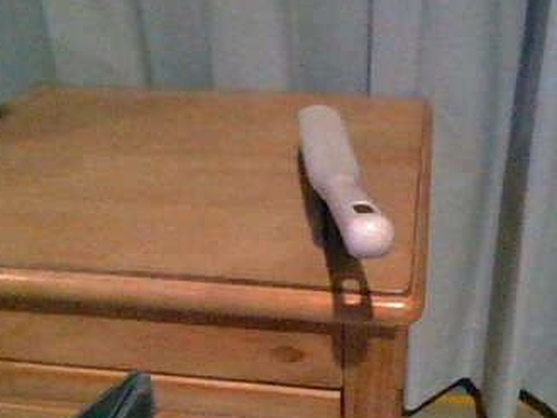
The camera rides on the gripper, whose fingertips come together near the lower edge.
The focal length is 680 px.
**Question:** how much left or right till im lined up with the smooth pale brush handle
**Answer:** 3.3 centimetres to the left

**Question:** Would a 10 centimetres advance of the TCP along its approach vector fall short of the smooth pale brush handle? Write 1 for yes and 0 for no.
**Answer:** 1

